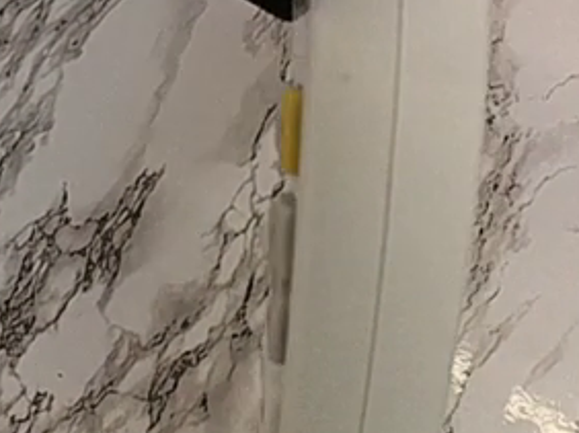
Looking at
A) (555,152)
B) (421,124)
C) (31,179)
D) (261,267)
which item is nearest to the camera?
(421,124)

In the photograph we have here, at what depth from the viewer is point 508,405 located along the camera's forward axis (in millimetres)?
247

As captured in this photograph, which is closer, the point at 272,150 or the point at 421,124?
the point at 421,124

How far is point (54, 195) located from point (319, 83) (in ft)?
1.011

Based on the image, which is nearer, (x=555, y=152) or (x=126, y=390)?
(x=555, y=152)

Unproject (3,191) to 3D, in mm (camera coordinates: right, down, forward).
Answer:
(-158, -12, 360)

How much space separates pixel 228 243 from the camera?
1.007ft

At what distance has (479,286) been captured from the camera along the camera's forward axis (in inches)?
10.45

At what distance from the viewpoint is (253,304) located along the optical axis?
29.3 cm

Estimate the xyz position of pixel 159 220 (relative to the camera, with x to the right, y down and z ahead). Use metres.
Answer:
(-0.061, 0.002, 0.321)

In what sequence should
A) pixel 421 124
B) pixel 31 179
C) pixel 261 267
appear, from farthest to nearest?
pixel 31 179 > pixel 261 267 > pixel 421 124

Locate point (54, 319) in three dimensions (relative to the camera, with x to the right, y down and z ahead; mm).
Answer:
(-114, 52, 323)

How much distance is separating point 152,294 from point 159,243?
25mm

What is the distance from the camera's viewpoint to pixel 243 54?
0.337 m

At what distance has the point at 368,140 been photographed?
67 millimetres

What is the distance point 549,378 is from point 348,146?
8.33 inches

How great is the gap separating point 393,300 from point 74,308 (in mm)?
277

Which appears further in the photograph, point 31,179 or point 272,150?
point 31,179

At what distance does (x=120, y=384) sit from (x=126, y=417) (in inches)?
0.61

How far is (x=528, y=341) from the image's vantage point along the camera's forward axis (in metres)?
0.253

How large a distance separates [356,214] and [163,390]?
0.245 meters

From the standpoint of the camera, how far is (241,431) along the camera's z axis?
0.908ft

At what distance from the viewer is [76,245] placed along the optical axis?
0.333 meters
